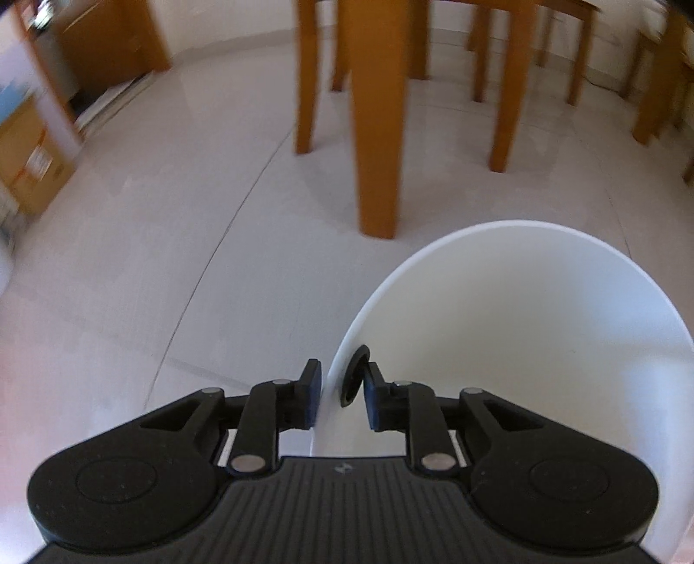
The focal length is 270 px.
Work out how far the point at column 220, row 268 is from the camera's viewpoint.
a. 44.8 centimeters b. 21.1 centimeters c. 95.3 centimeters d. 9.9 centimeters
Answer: a
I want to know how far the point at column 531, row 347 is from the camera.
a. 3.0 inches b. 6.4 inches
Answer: b
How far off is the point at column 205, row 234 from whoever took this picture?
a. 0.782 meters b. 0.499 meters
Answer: b
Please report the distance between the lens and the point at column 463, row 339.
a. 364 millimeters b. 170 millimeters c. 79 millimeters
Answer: b
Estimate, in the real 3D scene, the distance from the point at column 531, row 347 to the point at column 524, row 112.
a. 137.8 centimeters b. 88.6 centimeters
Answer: b
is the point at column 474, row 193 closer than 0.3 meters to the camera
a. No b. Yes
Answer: a
